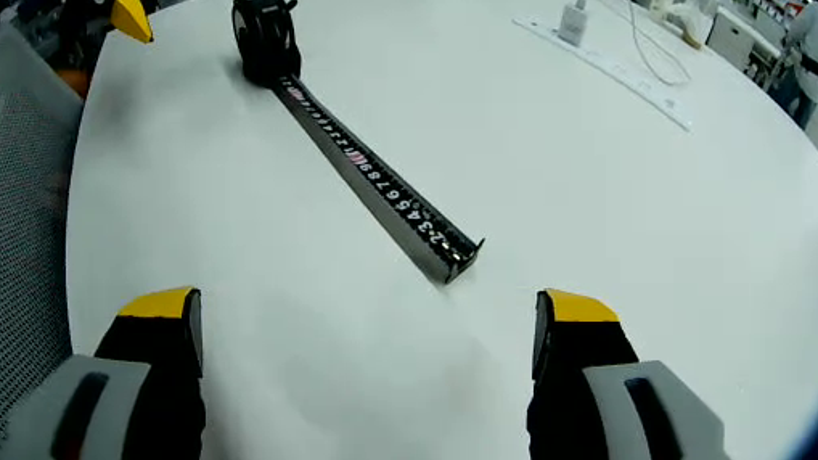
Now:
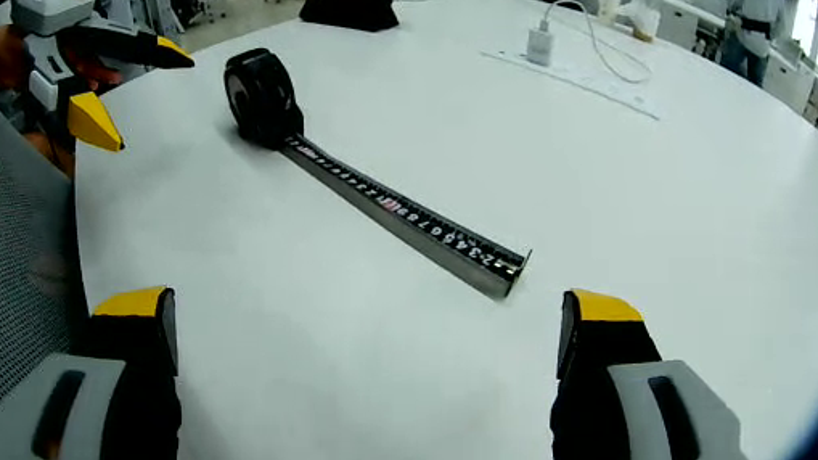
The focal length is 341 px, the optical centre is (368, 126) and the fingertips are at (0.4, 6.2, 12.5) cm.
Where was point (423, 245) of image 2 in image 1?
[377, 208]
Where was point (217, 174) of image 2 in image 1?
[213, 104]
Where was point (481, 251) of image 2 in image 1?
[432, 227]
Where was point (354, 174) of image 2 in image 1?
[332, 121]
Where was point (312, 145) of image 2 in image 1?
[303, 87]
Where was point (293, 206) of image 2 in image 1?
[273, 147]
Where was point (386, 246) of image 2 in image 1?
[344, 203]
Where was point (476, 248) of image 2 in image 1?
[428, 222]
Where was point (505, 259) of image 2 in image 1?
[455, 241]
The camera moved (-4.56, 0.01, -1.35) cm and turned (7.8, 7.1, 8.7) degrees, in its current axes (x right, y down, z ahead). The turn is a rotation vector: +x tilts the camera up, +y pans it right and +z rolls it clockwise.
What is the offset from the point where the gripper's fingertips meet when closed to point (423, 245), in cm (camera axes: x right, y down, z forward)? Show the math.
In image 1: (377, 208)
Lens distortion: small
With the camera's turn undone = (377, 208) rotated by (-7.8, -7.1, -8.7) degrees = (351, 260)
Parallax in x = 351 - 423 = -72 px
Pixels from centre = 351 - 368 = -17 px
Depth = (focal length * move right - pixels from centre * move ahead) / parallax = (341 * (-4.56) - (-17) * (-1.35)) / (-72) = (-1554.96 - 22.95) / (-72) = -1577.91 / (-72) = 21.9 cm
Right of the camera: about 3.7 cm
Down from the camera: about 8.0 cm
Offset = (right, down, depth) - fingertips = (3.7, 8.0, 21.9) - (0.4, 6.2, 12.5) = (3.3, 1.8, 9.4) cm
Between the fingers? no
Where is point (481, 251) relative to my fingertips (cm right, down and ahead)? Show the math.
In image 1: (432, 227)
Lens distortion: too large to triangulate
Depth by eye: about 19.2 cm
Right of the camera: about 6.9 cm
Down from the camera: about 7.7 cm
Offset = (right, down, depth) - fingertips = (6.9, 7.7, 19.2) - (0.4, 6.2, 12.5) = (6.5, 1.5, 6.7) cm
Between the fingers? no
